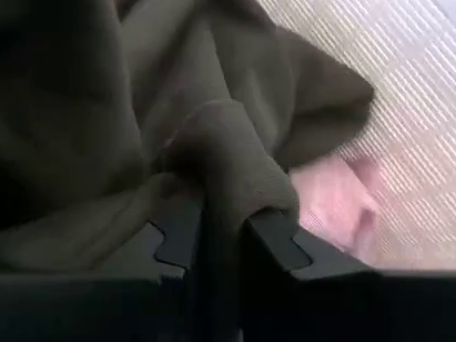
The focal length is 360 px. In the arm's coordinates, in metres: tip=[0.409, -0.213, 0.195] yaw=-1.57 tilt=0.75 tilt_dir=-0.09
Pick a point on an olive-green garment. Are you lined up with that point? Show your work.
Olive-green garment: at (225, 170)
Spot straight below the gripper: (210, 205)
Error right in the picture ≈ 0.001 m
Error up in the picture ≈ 0.005 m
Picture right, in the arm's axes = (cos(yaw), sin(yaw)) = (cos(-1.57), sin(-1.57)) = (0.001, -1.000)
Picture up, in the arm's axes = (-sin(yaw), cos(yaw)) = (1.000, 0.001)
Move = error right × picture right + error up × picture up = 0.001 × (0.001, -1.000) + 0.005 × (1.000, 0.001) = (0.005, -0.001) m
Target = tip + move = (0.409, -0.213) + (0.005, -0.001) = (0.414, -0.214) m
Length of the move = √(0.005² + (-0.001)²) = 0.005 m
Lined up (within 0.02 m)? 0.005 < 0.02, so yes
